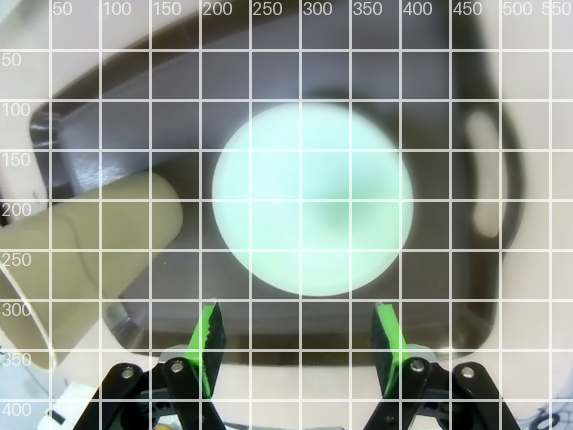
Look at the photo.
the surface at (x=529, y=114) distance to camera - 168 mm.
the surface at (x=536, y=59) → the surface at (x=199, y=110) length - 242 mm.
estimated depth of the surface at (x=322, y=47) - 198 mm.
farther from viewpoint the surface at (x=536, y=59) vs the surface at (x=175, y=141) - The surface at (x=175, y=141).
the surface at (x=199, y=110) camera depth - 244 mm.
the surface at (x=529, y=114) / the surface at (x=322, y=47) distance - 141 mm.
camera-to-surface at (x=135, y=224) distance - 222 mm.
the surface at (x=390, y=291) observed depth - 250 mm.
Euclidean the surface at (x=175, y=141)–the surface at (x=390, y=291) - 211 mm.
